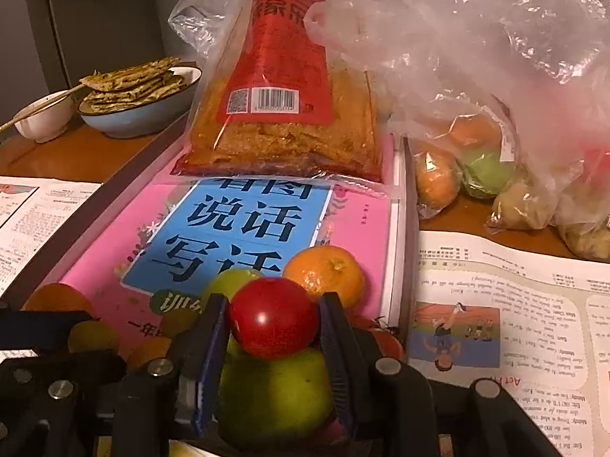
Question: A list of the two items meant to run from right to left was accidentally written left to right. Which item heads that mistaken list, the red tomato at pixel (274, 318) or the newspaper at pixel (548, 326)?
1) the red tomato 2) the newspaper
Answer: 1

Question: When shrinking the frame from the left edge only, which survives the crop longest, the newspaper at pixel (548, 326) or the red tomato at pixel (274, 318)?
1) the red tomato 2) the newspaper
Answer: 2

